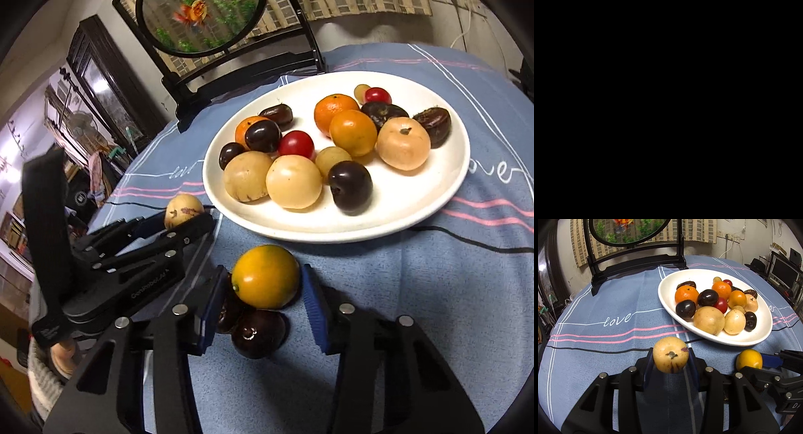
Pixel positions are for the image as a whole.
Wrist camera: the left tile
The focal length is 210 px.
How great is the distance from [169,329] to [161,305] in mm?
115

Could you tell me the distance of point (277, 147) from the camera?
0.538 ft

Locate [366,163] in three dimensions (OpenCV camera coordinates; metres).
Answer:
(0.082, -0.044, 0.146)

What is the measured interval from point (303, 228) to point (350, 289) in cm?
5.1

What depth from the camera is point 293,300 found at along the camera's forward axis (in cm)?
11.7

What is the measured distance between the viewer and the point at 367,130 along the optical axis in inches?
4.87

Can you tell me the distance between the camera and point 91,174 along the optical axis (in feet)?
4.556

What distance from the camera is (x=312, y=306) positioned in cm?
8.6

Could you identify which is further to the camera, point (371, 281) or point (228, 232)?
point (228, 232)

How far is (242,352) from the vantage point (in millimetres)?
96

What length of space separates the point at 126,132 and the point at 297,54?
5.499ft

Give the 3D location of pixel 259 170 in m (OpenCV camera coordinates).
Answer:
(-0.004, -0.035, 0.150)

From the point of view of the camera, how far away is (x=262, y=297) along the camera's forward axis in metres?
0.101

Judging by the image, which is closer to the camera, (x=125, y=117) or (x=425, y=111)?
(x=425, y=111)

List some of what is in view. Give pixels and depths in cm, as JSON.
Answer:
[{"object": "orange-yellow fruit", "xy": [265, 276], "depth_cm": 10.2}]

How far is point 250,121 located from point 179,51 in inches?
13.67

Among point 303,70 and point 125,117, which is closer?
point 303,70

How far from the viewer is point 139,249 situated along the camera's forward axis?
114mm
